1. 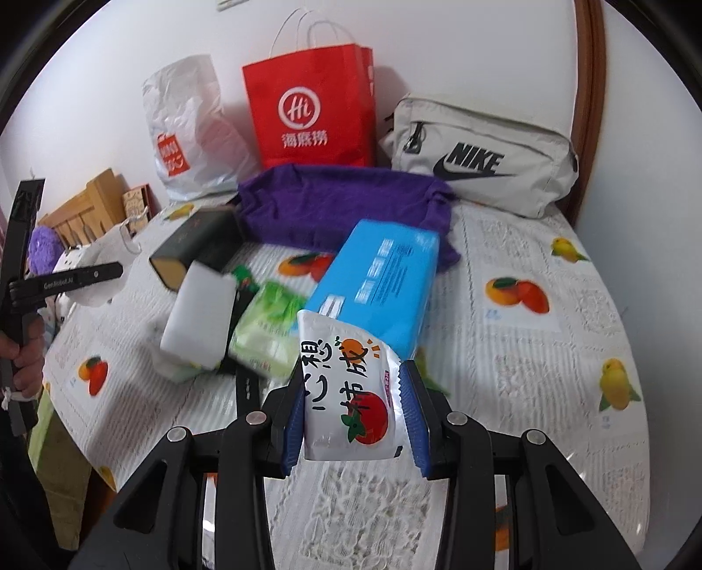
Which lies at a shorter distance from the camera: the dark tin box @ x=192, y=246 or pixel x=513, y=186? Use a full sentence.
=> The nearer to the camera, of the dark tin box @ x=192, y=246 and pixel x=513, y=186, is the dark tin box @ x=192, y=246.
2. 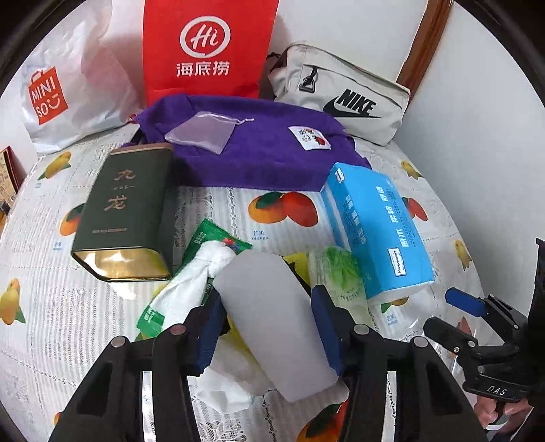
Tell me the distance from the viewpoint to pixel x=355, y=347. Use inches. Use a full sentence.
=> The camera is separated from pixel x=355, y=347 by 2.7 inches.
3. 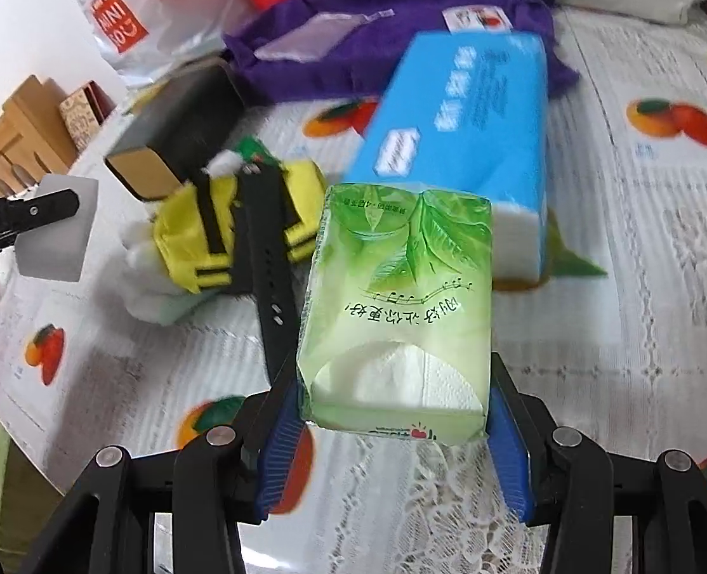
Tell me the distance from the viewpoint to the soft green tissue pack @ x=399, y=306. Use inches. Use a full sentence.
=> The soft green tissue pack @ x=399, y=306 has a depth from the camera of 4.3 inches.
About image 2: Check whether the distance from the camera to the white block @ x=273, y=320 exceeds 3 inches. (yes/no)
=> yes
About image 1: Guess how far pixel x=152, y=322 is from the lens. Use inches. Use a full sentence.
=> The range from the camera to pixel x=152, y=322 is 10.7 inches.
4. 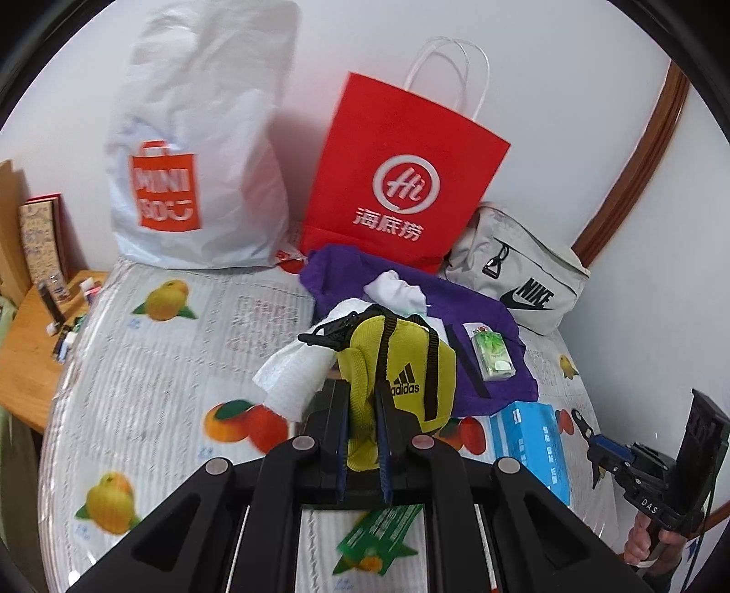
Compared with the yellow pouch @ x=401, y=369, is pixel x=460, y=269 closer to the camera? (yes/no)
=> no
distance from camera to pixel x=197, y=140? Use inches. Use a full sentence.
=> Pixel x=197, y=140 appears at a camera distance of 7.0 inches.
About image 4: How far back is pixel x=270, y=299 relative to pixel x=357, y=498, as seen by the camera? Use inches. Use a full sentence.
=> The distance from the camera to pixel x=270, y=299 exceeds that to pixel x=357, y=498 by 6.5 inches.
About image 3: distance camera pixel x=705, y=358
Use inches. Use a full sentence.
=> Relative to the camera, pixel x=705, y=358 sits at a depth of 4.8 inches.
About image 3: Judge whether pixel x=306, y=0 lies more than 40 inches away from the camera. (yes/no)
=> no
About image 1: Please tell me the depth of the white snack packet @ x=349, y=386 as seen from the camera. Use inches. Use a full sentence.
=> The camera is separated from the white snack packet @ x=349, y=386 by 4.2 inches.
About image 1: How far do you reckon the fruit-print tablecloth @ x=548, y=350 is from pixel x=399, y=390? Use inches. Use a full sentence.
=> The distance from the fruit-print tablecloth @ x=548, y=350 to pixel x=399, y=390 is 7.8 inches.
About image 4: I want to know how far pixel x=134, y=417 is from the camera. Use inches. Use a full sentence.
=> Pixel x=134, y=417 is at a depth of 7.5 inches.
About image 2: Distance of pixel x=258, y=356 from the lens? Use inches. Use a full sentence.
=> Looking through the camera, pixel x=258, y=356 is about 3.8 inches away.
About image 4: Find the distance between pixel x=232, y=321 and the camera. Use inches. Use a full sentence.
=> Judging by eye, pixel x=232, y=321 is 11.9 inches from the camera.
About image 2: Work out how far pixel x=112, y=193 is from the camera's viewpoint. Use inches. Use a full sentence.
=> From where the picture was taken, pixel x=112, y=193 is about 5.2 inches away.
